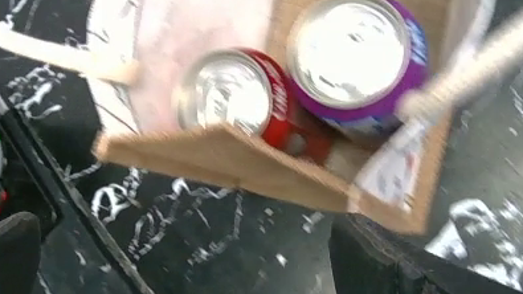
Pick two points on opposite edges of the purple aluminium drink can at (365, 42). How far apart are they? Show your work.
Actual size: about 6.1 cm
Edge pixels: (320, 118), (391, 0)
Size in pixels = sqrt((391 - 320)^2 + (118 - 0)^2) = 138 px
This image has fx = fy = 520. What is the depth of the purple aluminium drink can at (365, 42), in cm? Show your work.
Distance from the camera = focal length * actual size / size in pixels = 520 * 6.1 / 138 = 23.0 cm
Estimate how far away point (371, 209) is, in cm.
20.0
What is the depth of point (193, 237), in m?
0.392
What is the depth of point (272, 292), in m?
0.361
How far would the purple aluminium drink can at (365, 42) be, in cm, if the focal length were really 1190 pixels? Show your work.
Distance from the camera = focal length * actual size / size in pixels = 1190 * 6.1 / 138 = 52.6 cm
